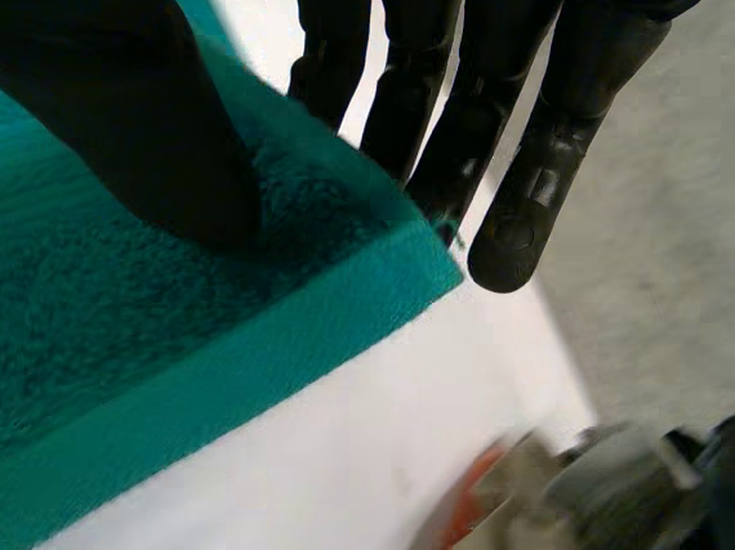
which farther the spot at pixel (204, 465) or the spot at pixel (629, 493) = spot at pixel (629, 493)
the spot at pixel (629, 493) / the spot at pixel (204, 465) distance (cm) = 18.6
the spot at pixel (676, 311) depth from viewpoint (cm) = 54.5
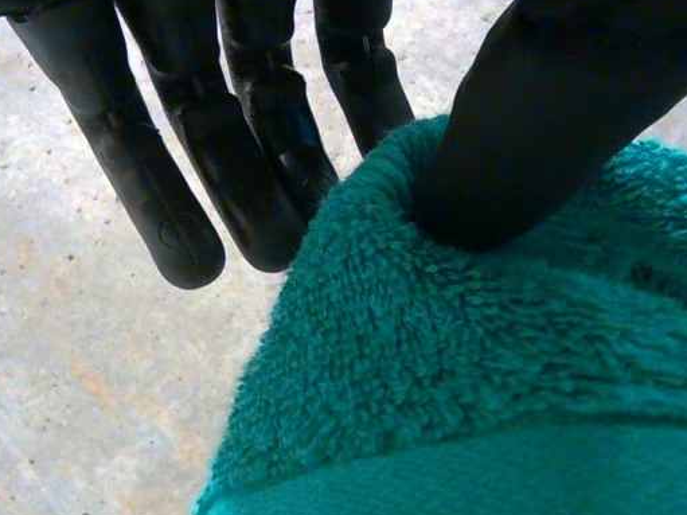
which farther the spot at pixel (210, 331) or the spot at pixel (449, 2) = spot at pixel (449, 2)
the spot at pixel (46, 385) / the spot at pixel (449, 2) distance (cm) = 83.1
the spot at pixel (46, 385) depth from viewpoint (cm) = 65.2
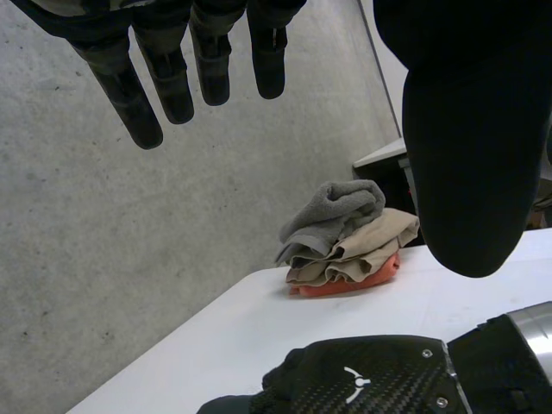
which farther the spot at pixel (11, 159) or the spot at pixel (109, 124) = spot at pixel (109, 124)
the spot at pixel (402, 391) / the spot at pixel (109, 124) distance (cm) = 76.9
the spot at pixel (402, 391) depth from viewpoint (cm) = 17.5
